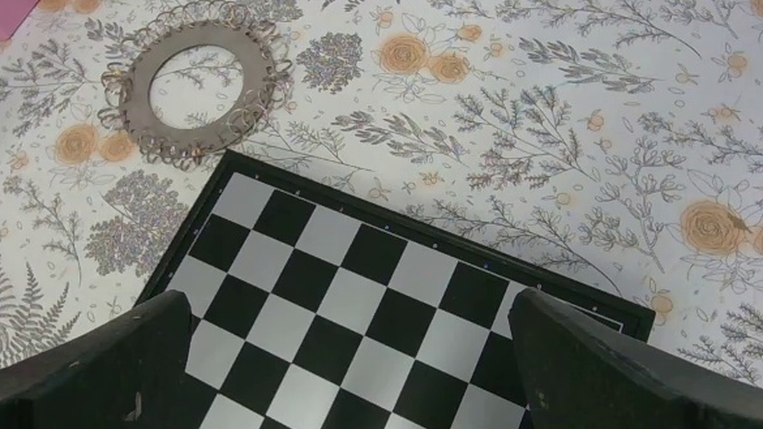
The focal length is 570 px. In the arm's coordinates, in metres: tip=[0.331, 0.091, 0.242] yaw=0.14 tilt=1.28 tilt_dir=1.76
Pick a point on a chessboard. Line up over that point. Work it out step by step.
Chessboard: pixel (343, 368)
Spot straight below the gripper: (409, 396)
Error right in the image ~ -0.041 m
Error up in the image ~ 0.018 m
Image right, in the arm's axes = (cos(yaw), sin(yaw)) = (cos(0.14), sin(0.14)) = (0.990, 0.140)
Image up, in the arm's axes = (-sin(yaw), cos(yaw)) = (-0.140, 0.990)
Move = error right * image right + error up * image up = -0.041 * (0.990, 0.140) + 0.018 * (-0.140, 0.990) = (-0.043, 0.012) m
Target = tip + move = (0.331, 0.091) + (-0.043, 0.012) = (0.288, 0.103) m
Distance to move = sqrt((-0.043)**2 + 0.012**2) = 0.045 m
Lined up to begin with (within 0.02 m)? 0.045 >= 0.02, so no
